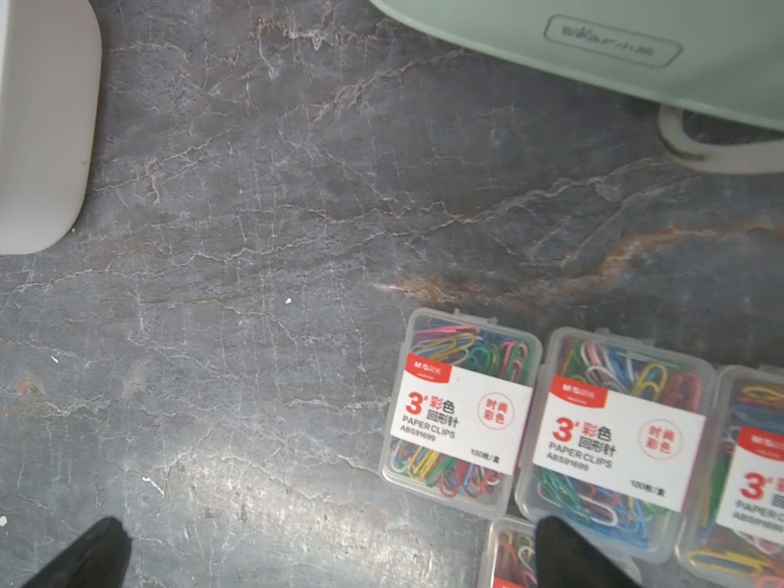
**Question:** In the direction the gripper is pointing, how far off is the white storage box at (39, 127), in cm?
**Answer:** 14

**Question:** lateral offset of the white storage box from the gripper fingers, in cm? Count right as positive.
**Answer:** -14

